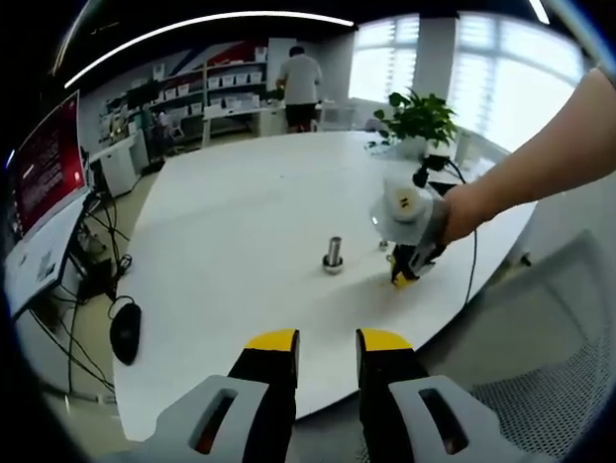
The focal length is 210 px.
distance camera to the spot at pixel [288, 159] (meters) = 0.80
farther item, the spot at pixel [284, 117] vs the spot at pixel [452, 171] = spot at pixel [284, 117]
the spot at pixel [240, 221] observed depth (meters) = 0.47
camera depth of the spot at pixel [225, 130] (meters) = 4.13
